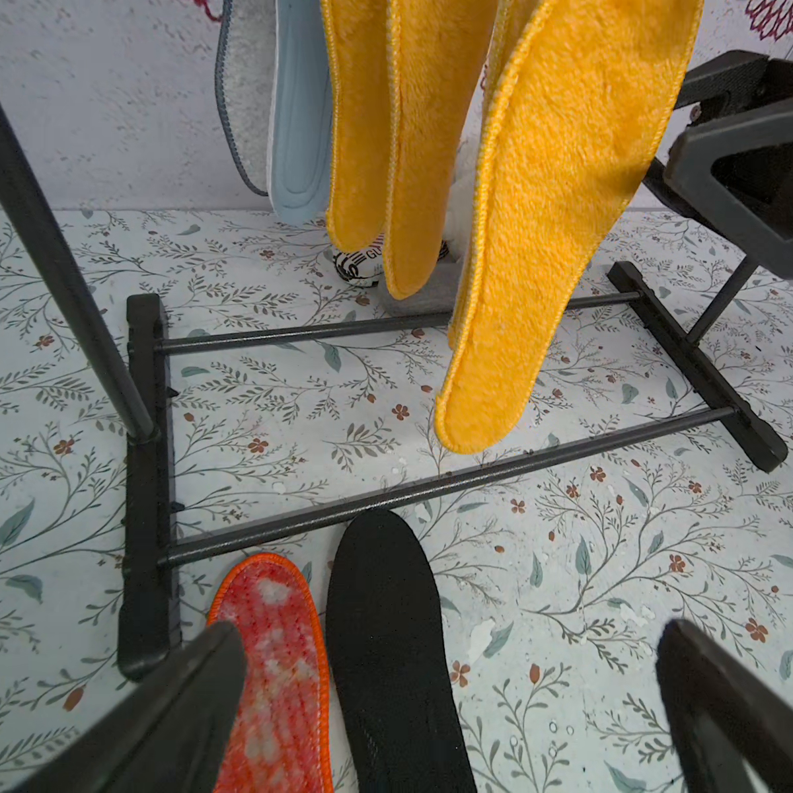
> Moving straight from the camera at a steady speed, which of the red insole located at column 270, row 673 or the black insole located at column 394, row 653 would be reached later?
The black insole
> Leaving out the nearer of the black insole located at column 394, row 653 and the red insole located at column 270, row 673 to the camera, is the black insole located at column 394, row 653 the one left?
Yes
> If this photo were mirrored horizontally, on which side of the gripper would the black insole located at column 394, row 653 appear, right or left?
Right
